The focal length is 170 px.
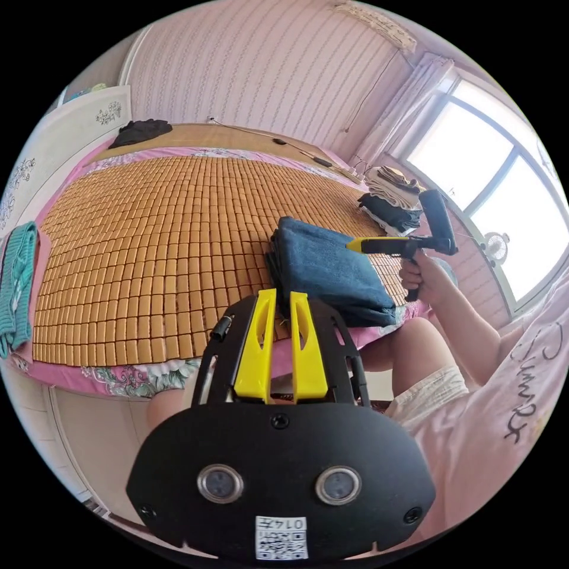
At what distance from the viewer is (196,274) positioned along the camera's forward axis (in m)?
0.361

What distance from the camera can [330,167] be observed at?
1.261m

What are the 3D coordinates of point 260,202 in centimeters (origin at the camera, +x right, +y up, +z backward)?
(-10.1, 34.4, -59.5)

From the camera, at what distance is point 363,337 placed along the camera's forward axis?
471 mm

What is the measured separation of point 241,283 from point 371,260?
21.66 inches

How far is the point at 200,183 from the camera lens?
54.4 cm

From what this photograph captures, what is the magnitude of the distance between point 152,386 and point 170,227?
1.349ft

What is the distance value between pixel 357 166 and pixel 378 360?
248.0 centimetres

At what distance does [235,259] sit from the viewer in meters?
0.420

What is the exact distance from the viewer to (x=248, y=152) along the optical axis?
2.878ft

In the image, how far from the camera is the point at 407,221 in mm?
794

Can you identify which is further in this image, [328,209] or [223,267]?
[328,209]

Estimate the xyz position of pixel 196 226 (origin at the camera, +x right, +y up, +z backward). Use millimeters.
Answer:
(-265, 188, -430)

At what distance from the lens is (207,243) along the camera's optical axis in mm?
412

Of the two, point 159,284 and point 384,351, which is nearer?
point 159,284

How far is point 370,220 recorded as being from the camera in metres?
0.892

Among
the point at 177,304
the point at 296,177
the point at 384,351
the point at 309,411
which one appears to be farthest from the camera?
the point at 296,177

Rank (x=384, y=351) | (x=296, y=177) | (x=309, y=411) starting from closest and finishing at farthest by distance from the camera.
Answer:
1. (x=309, y=411)
2. (x=384, y=351)
3. (x=296, y=177)

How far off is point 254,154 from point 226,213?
0.751 metres

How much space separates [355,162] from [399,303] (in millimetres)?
2387

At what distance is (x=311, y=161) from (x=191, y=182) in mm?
1103

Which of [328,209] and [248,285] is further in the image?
[328,209]

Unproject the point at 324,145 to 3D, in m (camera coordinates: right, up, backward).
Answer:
(0.535, 2.035, -1.780)
